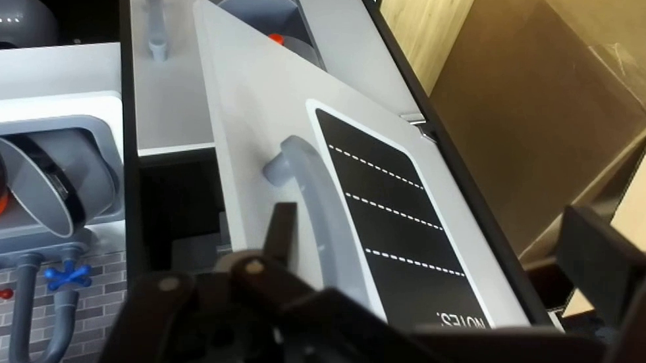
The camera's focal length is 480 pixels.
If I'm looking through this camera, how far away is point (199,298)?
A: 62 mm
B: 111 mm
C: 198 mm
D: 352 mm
B
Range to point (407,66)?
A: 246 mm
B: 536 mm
B
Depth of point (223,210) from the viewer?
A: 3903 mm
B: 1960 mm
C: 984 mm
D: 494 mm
D
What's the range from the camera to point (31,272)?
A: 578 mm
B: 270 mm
A
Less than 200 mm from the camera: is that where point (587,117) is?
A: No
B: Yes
A
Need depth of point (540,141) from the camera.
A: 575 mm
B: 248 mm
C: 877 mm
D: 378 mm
A
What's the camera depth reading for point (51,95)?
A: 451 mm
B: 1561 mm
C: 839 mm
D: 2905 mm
A
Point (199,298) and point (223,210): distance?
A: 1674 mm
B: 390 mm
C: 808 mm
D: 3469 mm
B
